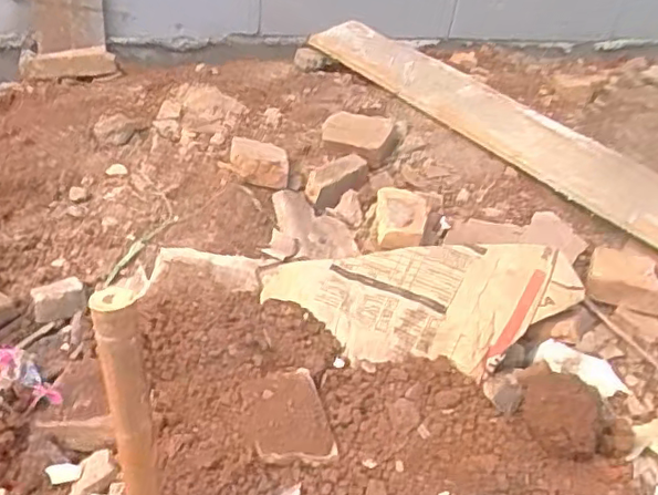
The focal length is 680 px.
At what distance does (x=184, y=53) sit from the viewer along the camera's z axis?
81.37 inches

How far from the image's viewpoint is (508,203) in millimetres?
1414

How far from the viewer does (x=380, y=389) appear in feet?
3.58

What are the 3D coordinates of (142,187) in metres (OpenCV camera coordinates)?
(-0.379, -0.121, 1.384)

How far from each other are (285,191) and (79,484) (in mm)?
690

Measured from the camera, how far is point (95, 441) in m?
0.94

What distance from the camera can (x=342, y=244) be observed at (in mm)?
1285

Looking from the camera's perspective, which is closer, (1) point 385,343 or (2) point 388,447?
(2) point 388,447

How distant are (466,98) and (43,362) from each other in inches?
45.17

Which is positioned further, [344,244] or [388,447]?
[344,244]

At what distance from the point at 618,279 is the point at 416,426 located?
19.31 inches

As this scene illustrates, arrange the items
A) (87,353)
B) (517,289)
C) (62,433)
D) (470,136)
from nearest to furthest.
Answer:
1. (62,433)
2. (87,353)
3. (517,289)
4. (470,136)

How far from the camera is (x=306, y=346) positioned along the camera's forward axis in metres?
1.12

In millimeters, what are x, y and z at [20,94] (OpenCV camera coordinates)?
(-808, -400, 1785)

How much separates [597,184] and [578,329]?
375 millimetres

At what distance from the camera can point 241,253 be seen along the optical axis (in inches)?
50.08

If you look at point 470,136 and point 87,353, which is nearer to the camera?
point 87,353

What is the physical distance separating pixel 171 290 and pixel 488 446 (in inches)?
23.18

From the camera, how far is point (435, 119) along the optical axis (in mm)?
1600

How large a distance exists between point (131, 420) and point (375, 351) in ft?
2.06

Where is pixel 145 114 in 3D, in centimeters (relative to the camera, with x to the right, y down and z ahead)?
(-43.7, -31.6, 162.6)

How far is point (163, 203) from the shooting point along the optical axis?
134.7 cm

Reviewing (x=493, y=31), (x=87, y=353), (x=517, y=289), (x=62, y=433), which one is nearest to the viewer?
(x=62, y=433)
